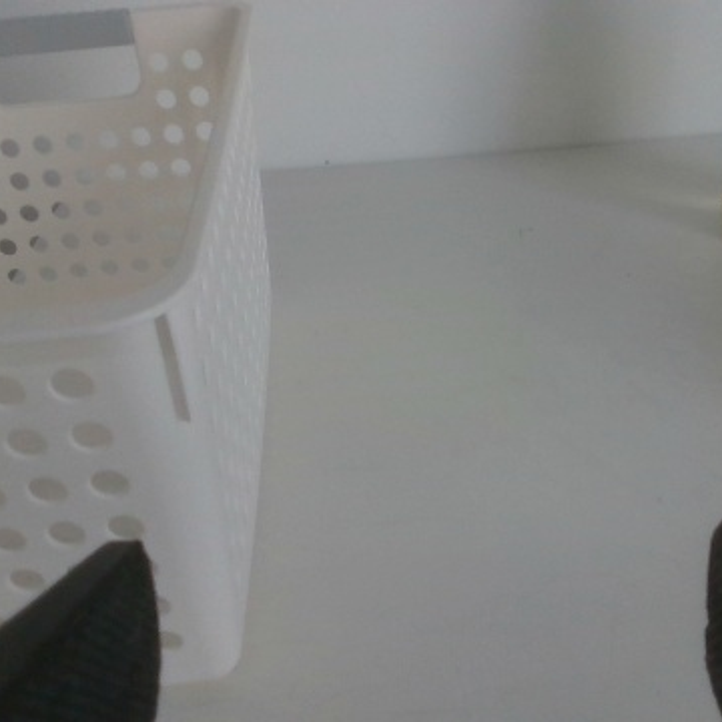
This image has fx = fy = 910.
Measured horizontally, which side edge of the photo is a shorter distance from the white holey basket at pixel x=21, y=263: left or right?
Left
To slide the white holey basket at pixel x=21, y=263 away from the centre of the photo, which side of it should I push, left or right?
Right
